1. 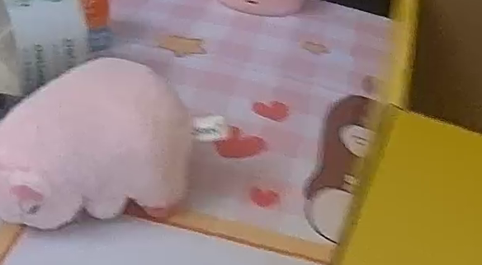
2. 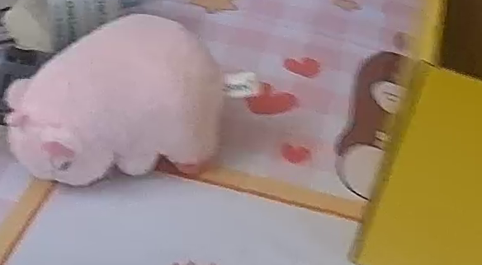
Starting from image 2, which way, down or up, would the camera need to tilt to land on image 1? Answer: up
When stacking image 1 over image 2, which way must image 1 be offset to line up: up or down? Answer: up
